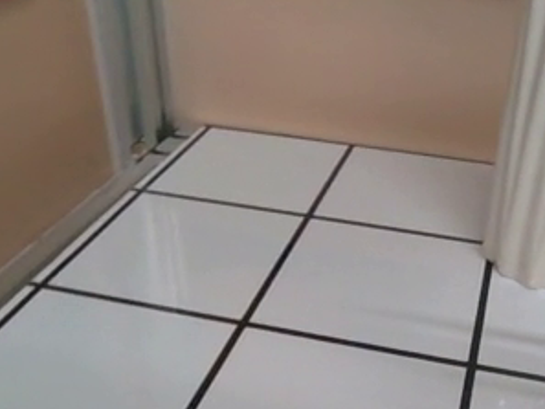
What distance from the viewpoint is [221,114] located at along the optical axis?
54.6 centimetres

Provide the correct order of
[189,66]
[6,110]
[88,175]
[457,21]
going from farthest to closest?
[189,66]
[88,175]
[457,21]
[6,110]

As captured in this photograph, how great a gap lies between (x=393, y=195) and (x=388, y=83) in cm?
10.6

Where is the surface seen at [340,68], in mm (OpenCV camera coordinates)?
(47, -90, 502)

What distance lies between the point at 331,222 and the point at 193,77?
0.649 ft

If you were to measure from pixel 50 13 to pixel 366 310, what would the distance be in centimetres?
27.4

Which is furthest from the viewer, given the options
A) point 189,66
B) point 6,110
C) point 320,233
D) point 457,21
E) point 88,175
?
point 189,66

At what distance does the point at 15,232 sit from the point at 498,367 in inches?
11.13

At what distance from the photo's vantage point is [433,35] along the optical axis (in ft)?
1.543

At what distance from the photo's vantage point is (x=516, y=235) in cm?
33.0

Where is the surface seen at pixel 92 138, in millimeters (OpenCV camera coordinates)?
(-119, -42, 509)

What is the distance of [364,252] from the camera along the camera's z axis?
1.202 feet

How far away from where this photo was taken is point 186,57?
537mm

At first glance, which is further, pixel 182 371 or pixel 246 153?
pixel 246 153

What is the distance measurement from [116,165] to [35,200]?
8.9cm

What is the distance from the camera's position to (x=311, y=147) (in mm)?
482

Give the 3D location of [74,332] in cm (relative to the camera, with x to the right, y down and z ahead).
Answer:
(-8.4, 5.5, 31.6)

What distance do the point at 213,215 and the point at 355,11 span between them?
6.83 inches

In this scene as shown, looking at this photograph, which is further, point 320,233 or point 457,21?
point 457,21

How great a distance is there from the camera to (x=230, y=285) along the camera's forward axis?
1.130 feet

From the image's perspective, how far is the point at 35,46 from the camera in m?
0.453

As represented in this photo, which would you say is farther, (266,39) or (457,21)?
(266,39)

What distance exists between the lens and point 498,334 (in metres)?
0.305
